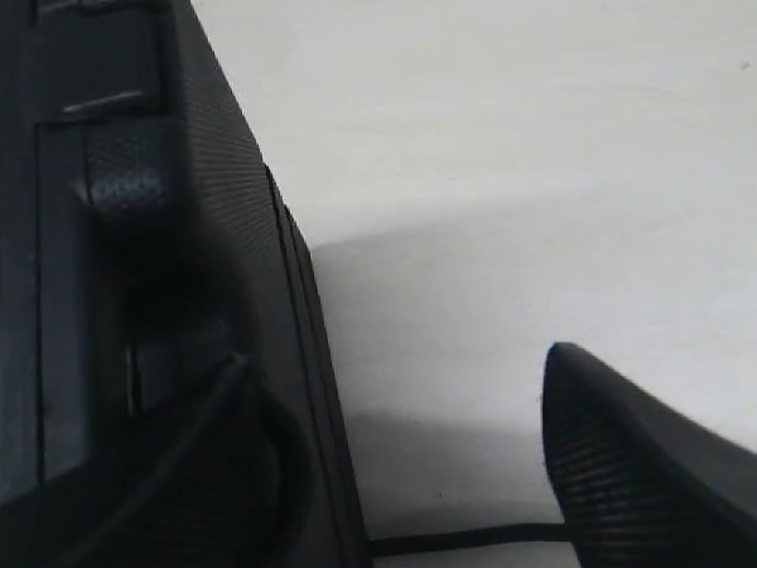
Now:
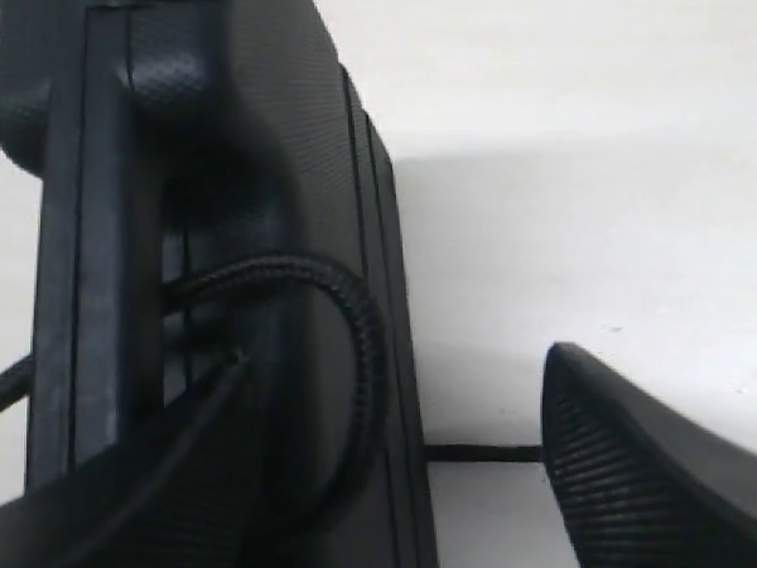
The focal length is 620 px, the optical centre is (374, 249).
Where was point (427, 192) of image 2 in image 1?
[347, 274]
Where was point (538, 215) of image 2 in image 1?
[455, 289]
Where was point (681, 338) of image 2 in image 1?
hidden
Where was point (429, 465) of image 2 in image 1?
[374, 559]
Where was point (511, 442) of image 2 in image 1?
[450, 529]
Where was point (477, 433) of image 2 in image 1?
[417, 522]
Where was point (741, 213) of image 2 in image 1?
[643, 272]
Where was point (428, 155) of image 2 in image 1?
[345, 238]
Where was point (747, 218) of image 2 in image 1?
[649, 277]
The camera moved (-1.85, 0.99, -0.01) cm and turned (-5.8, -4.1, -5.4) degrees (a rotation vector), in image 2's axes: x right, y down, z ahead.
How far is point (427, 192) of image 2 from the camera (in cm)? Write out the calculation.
Match in image 1: (347, 274)
Lens distortion: small
With the camera's turn undone = (347, 274) rotated by (5.8, 4.1, 5.4) degrees = (392, 211)
Disparity in x = 392 - 427 = -35 px
Pixels from centre = 392 - 374 = 18 px
Depth = (focal length * move right - pixels from centre * move ahead) / disparity = (620 * (-1.85) - 18 * (-0.01)) / (-35) = (-1147 - (-0.18)) / (-35) = -1146.82 / (-35) = 32.8 cm
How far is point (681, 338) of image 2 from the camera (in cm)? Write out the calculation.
Match in image 1: hidden, so can't triangulate
Estimated depth: about 26.7 cm
